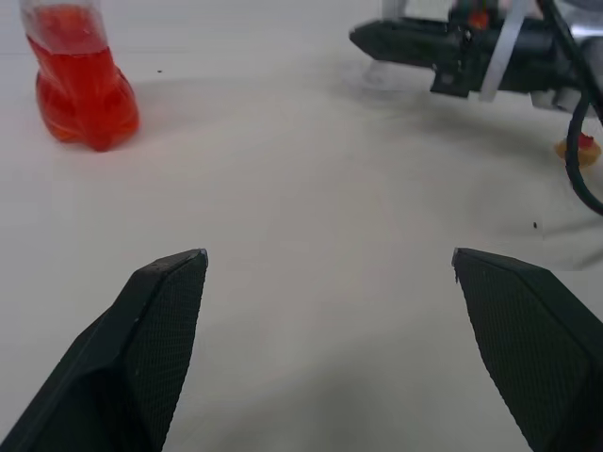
true distance the point at (99, 167) to the point at (523, 44) - 0.280 m
the point at (366, 33) depth (from camera) - 0.282 m
3D distance between the point at (594, 336) and the point at (417, 139) - 0.251 m
measured distance the point at (480, 19) to the point at (366, 33) - 0.080 m
distance from camera to the point at (417, 139) - 0.292 m
lens-to-point at (594, 336) distance - 0.061 m
the point at (99, 167) depth - 0.227 m
